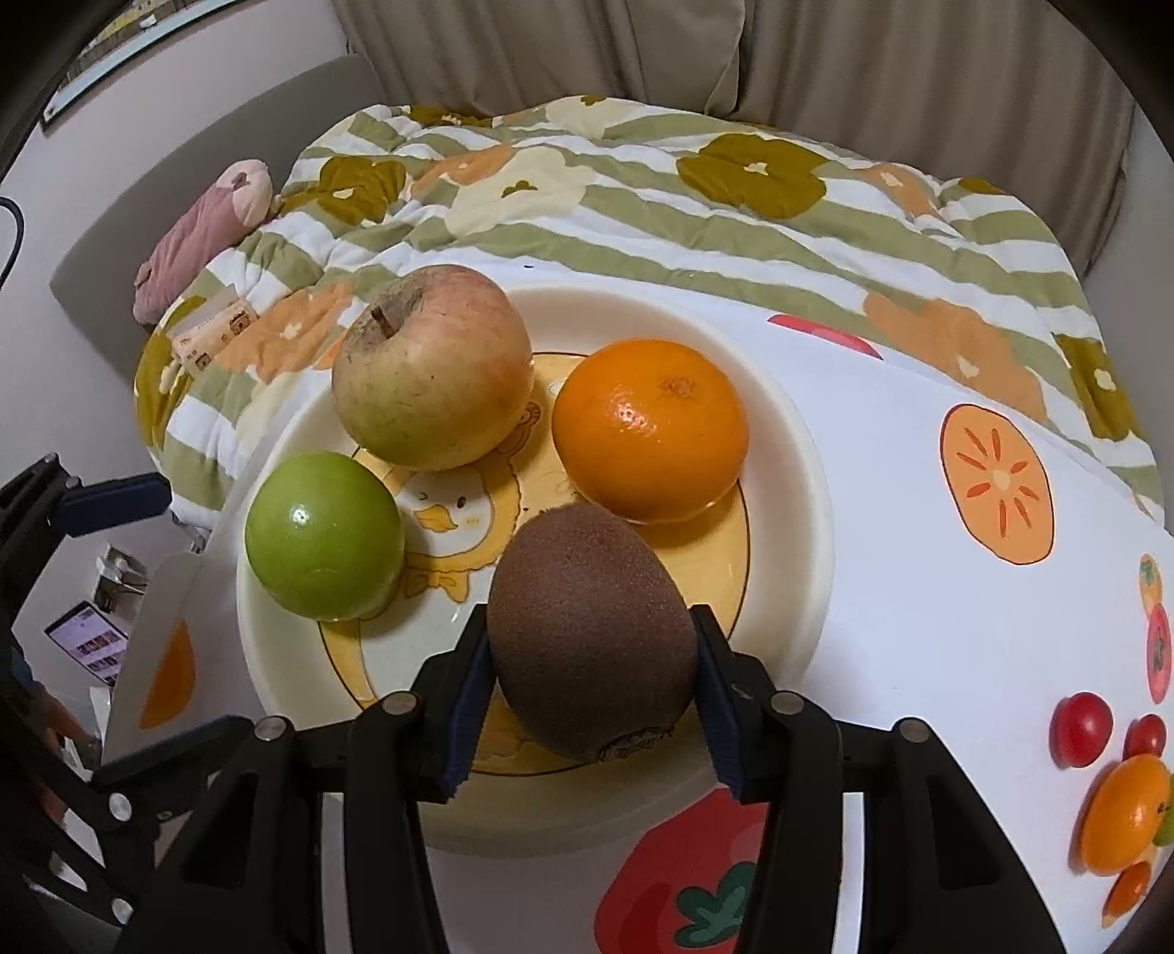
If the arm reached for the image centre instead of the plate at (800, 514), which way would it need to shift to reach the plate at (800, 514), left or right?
right
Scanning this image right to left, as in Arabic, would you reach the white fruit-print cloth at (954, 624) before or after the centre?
before
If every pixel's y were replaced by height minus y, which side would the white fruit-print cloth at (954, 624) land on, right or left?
right
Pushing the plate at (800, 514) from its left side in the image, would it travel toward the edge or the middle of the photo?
the edge
